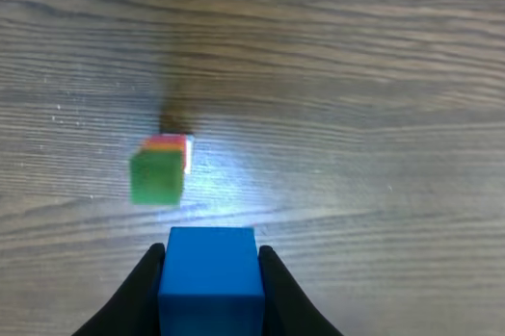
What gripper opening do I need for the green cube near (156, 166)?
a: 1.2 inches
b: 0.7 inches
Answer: a
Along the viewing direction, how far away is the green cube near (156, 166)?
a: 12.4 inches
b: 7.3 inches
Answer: b
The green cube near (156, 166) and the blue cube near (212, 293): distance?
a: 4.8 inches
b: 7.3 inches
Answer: a
